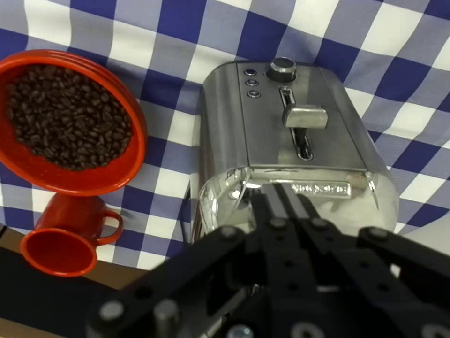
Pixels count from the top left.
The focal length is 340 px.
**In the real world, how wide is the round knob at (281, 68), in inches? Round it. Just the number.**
1

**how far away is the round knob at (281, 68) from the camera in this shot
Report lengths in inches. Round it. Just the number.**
12

